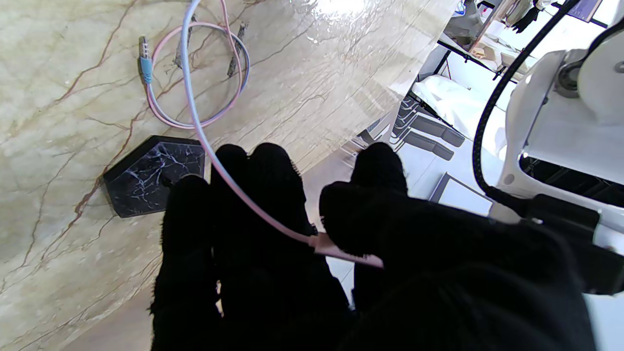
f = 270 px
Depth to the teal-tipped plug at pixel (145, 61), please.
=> 7.2 inches
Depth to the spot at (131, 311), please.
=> 15.3 inches
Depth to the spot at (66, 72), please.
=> 6.1 inches
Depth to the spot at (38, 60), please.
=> 5.6 inches
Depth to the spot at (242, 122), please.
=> 12.6 inches
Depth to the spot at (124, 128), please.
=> 8.2 inches
